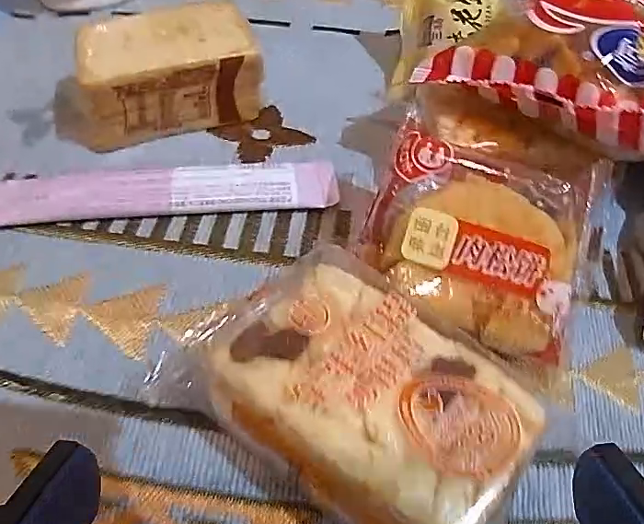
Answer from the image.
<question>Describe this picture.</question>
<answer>Several packaged snacks, including a bread in clear wrap and a round pastry in a red-trimmed packet, lie on a patterned blue-grey cloth with a long pink packet and a small block-shaped item, while two dark gripper tips show at the bottom corners.</answer>
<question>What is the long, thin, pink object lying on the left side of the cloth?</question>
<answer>It is a slim stick-shaped packet with a white printed label.</answer>
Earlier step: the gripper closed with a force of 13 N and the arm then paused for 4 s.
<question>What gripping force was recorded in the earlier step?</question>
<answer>13 N</answer>
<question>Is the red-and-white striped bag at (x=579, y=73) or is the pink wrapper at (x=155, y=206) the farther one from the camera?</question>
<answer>pink wrapper</answer>
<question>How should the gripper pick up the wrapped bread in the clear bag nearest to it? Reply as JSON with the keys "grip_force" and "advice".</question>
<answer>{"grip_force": "light", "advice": "Close the jaws gently on opposite sides of the bread so that it is not crushed and the bag does not tear."}</answer>
